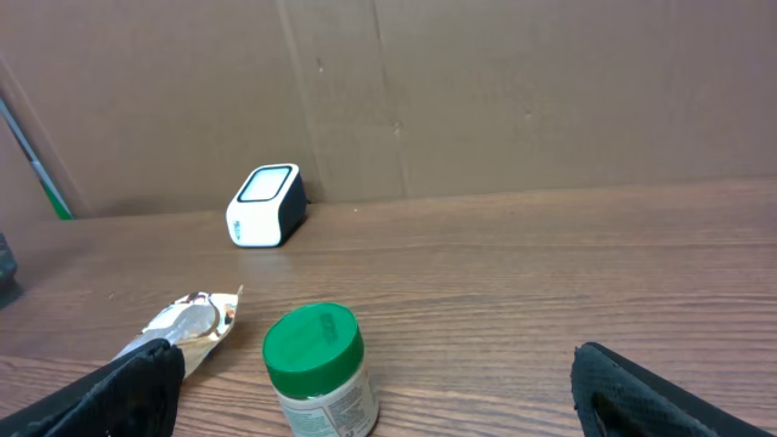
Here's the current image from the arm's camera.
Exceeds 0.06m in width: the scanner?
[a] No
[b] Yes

[b] Yes

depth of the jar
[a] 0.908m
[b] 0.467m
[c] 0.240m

[c] 0.240m

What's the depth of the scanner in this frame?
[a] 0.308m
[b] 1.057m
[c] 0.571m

[c] 0.571m

